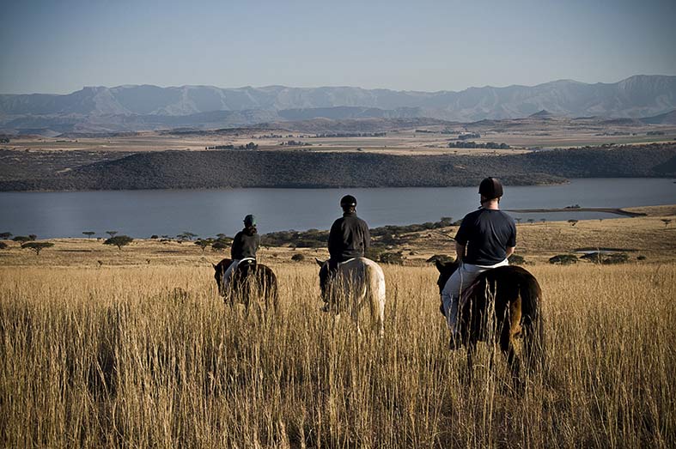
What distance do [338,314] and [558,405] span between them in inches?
95.7

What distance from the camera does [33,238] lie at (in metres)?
58.8

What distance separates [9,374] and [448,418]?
3.51m

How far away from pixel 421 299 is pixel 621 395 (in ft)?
11.9

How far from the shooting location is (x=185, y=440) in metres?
4.89

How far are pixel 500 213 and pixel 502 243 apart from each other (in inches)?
10.8

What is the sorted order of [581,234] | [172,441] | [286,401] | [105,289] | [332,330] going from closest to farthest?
[172,441] < [286,401] < [332,330] < [105,289] < [581,234]

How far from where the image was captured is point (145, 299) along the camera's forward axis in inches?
383

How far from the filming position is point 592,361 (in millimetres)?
6133

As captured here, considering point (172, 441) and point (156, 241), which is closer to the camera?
point (172, 441)

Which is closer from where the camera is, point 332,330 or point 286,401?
point 286,401

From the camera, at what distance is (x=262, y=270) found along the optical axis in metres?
9.59

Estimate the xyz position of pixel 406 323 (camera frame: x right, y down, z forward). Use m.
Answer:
(0.69, 0.99, 7.00)

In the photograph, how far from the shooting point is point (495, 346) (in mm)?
5695

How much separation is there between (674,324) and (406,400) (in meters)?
3.63

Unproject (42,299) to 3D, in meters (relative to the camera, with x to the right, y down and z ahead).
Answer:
(-4.16, 1.05, 9.89)

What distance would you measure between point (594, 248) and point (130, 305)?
3921 centimetres

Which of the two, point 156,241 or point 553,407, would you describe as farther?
point 156,241

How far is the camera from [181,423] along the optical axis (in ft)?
16.9

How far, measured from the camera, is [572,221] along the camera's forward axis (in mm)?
56719

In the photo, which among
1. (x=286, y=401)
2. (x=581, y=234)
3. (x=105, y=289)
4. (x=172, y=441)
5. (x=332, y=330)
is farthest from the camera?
(x=581, y=234)

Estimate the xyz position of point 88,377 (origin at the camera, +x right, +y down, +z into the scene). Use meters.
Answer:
(-2.18, 1.33, 6.11)

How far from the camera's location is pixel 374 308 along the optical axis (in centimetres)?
802
